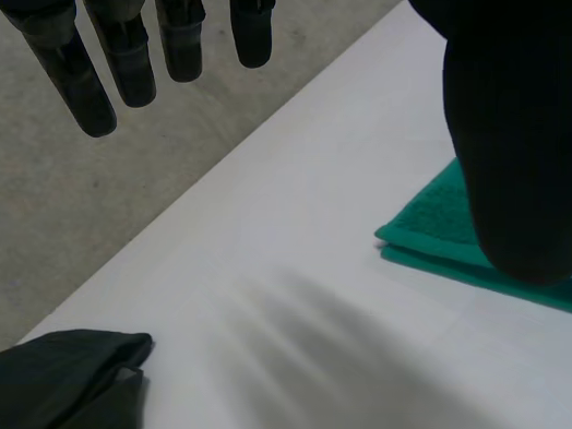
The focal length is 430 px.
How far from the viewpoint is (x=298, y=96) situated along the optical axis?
2.434 feet

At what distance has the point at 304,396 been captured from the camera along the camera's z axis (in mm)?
241

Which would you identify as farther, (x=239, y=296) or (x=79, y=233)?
(x=79, y=233)

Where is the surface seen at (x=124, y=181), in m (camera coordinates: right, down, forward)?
(-0.249, -0.050, 0.652)

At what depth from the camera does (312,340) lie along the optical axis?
0.272 m

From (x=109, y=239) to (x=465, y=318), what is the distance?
56.7cm

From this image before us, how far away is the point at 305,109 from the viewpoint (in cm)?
66.2

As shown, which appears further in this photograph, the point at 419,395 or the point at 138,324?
the point at 138,324

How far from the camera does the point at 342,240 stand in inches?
13.25

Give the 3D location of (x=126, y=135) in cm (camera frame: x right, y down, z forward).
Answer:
(-24.2, -11.9, 64.1)

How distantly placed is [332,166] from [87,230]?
1.328ft

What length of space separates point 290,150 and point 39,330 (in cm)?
44.3

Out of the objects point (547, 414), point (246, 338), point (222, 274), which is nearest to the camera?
point (547, 414)

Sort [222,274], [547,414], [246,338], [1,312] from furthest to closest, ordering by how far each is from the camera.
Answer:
[1,312] > [222,274] > [246,338] > [547,414]

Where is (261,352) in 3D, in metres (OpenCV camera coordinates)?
(-0.017, 0.094, 0.289)

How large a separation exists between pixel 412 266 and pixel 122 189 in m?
0.509

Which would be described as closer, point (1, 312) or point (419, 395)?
point (419, 395)

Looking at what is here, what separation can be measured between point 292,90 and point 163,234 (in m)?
0.348

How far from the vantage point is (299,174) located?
0.480 meters

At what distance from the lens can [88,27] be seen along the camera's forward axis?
1.936 feet

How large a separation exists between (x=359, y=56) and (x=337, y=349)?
1.892 feet

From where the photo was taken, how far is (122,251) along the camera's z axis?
0.651 meters

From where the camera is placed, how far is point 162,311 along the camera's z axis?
0.416 meters
